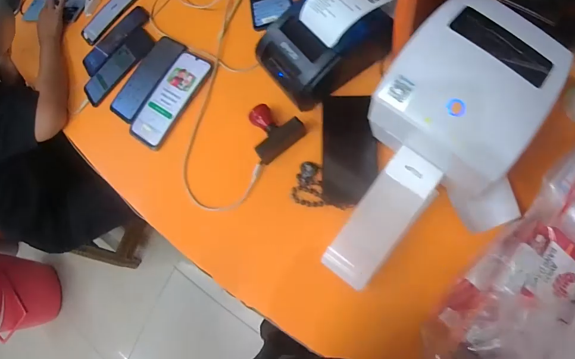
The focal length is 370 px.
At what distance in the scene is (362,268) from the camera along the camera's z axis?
1.448 ft

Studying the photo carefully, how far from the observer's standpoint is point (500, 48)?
0.35m

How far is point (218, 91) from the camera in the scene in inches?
22.99

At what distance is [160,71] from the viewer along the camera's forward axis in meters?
0.61

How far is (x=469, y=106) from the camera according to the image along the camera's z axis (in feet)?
1.14

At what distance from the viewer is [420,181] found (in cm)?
42.0

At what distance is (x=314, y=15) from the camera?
481 millimetres

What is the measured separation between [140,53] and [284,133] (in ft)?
1.16

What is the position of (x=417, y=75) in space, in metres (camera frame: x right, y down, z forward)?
(0.136, -0.116, 0.371)

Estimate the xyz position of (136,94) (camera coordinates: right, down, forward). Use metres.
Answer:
(-0.275, -0.152, 0.607)

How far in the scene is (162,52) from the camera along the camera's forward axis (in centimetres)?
62.5

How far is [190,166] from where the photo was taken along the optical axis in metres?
0.57

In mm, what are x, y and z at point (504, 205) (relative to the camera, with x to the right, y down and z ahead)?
(287, 31, 429)

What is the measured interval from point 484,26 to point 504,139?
0.14 metres
